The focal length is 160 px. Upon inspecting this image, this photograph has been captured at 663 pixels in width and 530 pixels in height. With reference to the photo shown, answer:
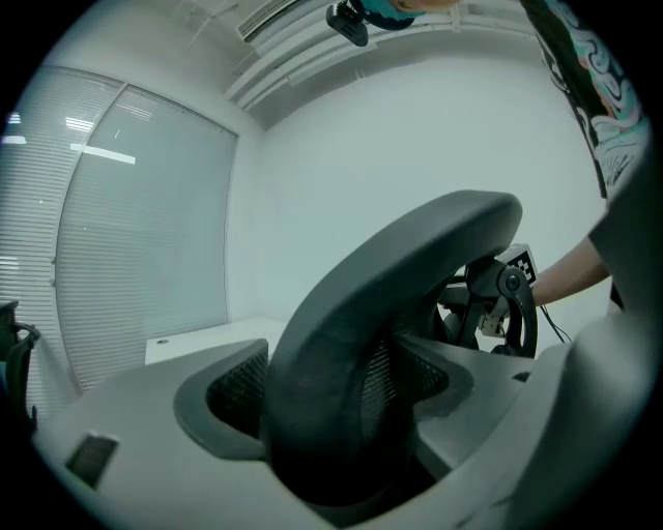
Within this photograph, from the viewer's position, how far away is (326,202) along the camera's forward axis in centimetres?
93.2

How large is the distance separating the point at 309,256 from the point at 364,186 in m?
0.53

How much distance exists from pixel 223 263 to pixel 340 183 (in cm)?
97.3

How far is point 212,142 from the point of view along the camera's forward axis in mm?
853

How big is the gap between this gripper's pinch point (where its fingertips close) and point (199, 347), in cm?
83.5

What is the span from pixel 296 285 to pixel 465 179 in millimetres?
1149

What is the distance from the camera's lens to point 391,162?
741mm

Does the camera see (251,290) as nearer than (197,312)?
No

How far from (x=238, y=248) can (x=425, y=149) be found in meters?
1.40

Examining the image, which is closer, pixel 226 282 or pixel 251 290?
pixel 226 282

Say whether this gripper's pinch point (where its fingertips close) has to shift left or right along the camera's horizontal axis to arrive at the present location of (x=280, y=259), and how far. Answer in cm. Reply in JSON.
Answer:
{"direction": "left", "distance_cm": 37.5}

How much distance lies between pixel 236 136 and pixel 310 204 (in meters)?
1.02

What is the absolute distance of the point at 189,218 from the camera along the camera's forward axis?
0.78 metres

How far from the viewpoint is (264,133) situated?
1.28m

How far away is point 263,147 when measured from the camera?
4.178 ft

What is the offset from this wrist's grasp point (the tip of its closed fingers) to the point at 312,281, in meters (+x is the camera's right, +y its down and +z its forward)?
(-0.123, 0.052, 0.871)

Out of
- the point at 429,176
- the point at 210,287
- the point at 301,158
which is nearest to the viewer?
the point at 429,176

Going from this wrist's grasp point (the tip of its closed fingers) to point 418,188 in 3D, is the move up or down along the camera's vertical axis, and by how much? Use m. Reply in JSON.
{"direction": "up", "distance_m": 0.435}

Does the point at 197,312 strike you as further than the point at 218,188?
No

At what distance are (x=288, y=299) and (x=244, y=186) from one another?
101.1 cm

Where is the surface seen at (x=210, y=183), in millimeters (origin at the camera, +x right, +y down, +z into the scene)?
(-868, -588, 898)

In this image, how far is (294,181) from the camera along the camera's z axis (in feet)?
3.48

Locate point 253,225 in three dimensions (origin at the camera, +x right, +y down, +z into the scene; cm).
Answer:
(-65.8, -33.6, 123.4)

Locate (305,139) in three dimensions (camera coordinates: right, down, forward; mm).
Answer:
(-199, -987, 1029)

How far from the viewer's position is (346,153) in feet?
2.84

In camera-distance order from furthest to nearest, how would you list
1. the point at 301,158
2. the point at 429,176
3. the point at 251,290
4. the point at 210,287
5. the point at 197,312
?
the point at 251,290 → the point at 301,158 → the point at 210,287 → the point at 197,312 → the point at 429,176

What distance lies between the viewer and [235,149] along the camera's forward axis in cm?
103.8
